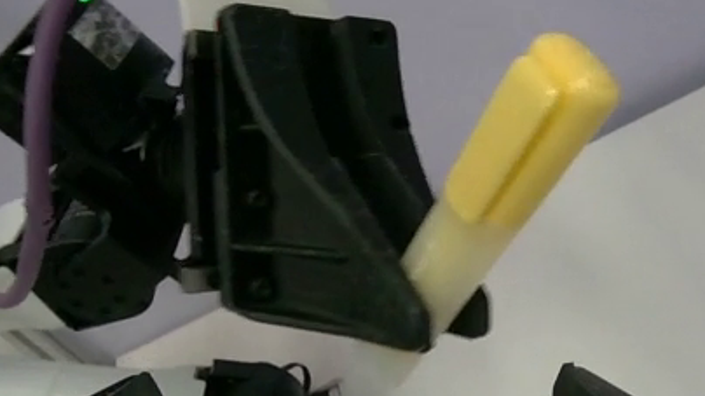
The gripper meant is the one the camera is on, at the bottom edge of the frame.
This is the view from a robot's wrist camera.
* **required lateral move for the yellow oval-ended plastic marker seen at <554, 98>:** right
* **fingers to the yellow oval-ended plastic marker seen at <554, 98> forward along the tool axis (cm):** 4
